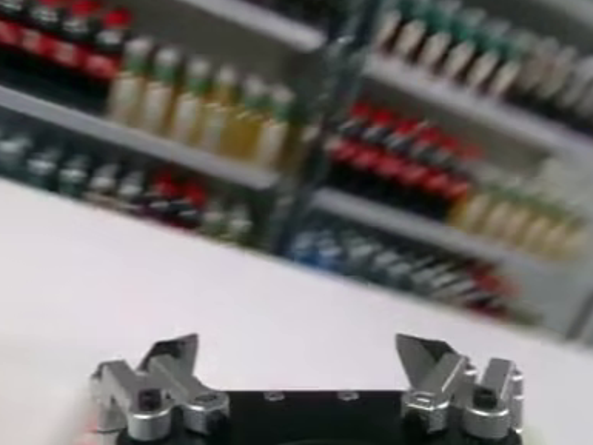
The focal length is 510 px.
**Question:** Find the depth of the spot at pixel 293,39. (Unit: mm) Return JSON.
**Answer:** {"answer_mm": 1210}

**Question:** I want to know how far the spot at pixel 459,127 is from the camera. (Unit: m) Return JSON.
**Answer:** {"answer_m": 1.734}

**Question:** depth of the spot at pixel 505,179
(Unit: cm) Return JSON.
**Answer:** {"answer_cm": 147.5}

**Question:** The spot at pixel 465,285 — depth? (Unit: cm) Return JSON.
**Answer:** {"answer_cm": 154.9}

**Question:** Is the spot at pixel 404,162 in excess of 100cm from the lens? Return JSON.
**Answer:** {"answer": true}

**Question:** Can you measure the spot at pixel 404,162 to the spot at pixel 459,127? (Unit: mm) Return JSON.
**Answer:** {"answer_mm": 464}

